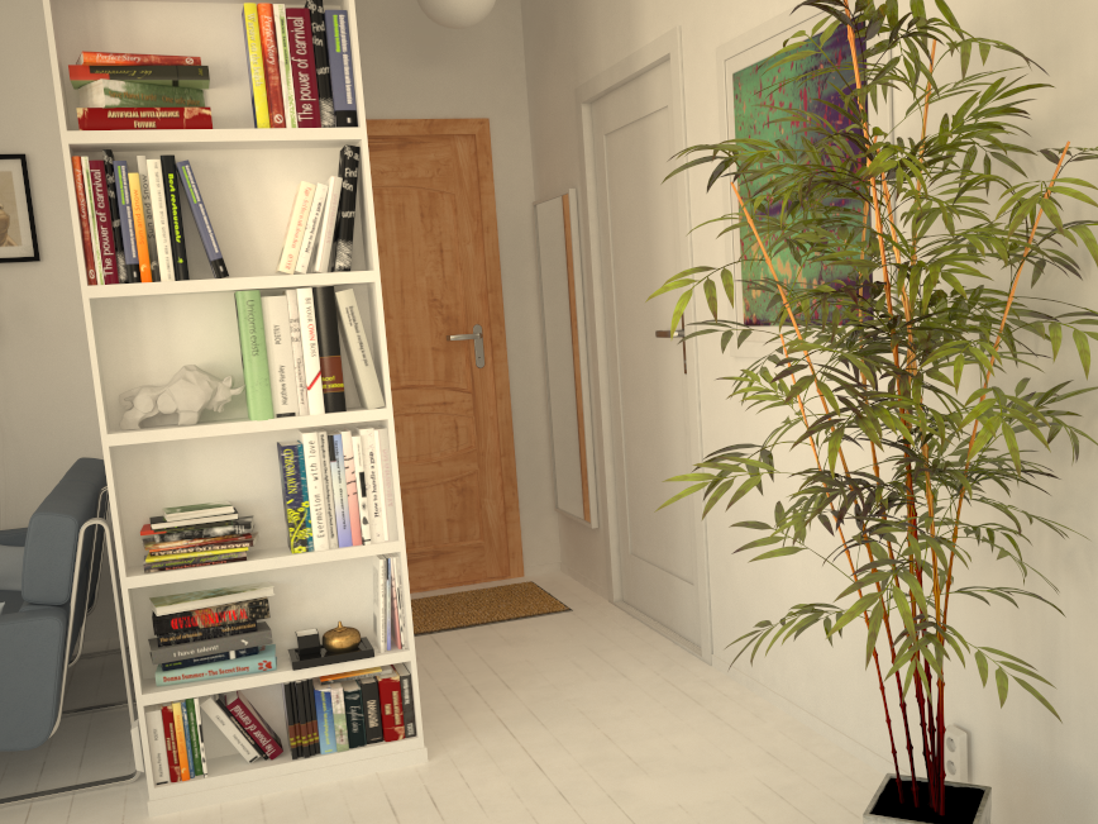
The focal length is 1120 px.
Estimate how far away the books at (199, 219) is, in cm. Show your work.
Edge pixels: (181, 160), (223, 278)
Physical span: about 31.5 cm
Span in pixels = sqrt((223 - 181)^2 + (278 - 160)^2) = 125 px
Distance from the camera = focal length * physical span / span in pixels = 1120 * 31.5 / 125 = 282.2 cm
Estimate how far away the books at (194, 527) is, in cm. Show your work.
Edge pixels: (140, 532), (237, 522)
Physical span: about 25.4 cm
Span in pixels = sqrt((237 - 140)^2 + (532 - 522)^2) = 98 px
Distance from the camera = focal length * physical span / span in pixels = 1120 * 25.4 / 98 = 290.3 cm
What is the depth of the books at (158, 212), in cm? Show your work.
Edge pixels: (153, 159), (168, 281)
Physical span: about 30.7 cm
Span in pixels = sqrt((168 - 153)^2 + (281 - 159)^2) = 123 px
Distance from the camera = focal length * physical span / span in pixels = 1120 * 30.7 / 123 = 279.5 cm
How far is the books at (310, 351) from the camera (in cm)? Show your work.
Edge pixels: (304, 288), (316, 415)
Physical span: about 33.7 cm
Span in pixels = sqrt((316 - 304)^2 + (415 - 288)^2) = 128 px
Distance from the camera = focal length * physical span / span in pixels = 1120 * 33.7 / 128 = 294.9 cm
